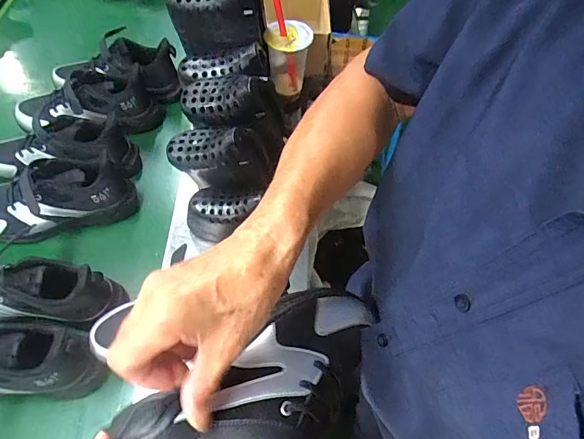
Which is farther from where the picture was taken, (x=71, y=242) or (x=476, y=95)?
(x=71, y=242)

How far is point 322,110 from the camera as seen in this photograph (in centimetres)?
35.7

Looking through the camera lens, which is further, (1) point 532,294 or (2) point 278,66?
(2) point 278,66

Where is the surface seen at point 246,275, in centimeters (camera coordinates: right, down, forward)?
(-3.0, 3.7, 26.7)

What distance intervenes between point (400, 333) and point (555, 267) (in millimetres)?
148

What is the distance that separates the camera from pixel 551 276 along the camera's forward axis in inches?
8.10

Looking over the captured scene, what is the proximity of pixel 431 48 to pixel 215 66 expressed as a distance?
44.7 centimetres

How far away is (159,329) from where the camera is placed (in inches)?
9.47

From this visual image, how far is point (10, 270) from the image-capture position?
22.78 inches

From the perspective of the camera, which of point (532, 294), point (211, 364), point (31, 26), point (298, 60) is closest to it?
point (532, 294)

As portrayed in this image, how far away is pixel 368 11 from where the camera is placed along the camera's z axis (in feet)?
7.095

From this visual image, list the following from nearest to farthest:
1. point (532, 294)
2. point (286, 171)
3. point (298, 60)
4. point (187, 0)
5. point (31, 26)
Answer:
1. point (532, 294)
2. point (286, 171)
3. point (187, 0)
4. point (298, 60)
5. point (31, 26)

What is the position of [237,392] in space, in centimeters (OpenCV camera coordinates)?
(-4.1, 12.8, 29.8)

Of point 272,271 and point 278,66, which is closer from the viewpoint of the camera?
point 272,271

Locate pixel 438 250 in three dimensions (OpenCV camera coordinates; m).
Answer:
(0.107, 0.023, 0.301)

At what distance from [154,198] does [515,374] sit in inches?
26.29

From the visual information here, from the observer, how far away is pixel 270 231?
28.9 cm

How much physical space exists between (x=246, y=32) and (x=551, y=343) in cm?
68.8

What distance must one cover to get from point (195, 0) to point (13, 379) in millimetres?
598

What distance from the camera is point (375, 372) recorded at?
1.168ft

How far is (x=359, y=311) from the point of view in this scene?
1.244ft

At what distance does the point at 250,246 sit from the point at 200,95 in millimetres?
400

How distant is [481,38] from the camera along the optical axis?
26.2cm
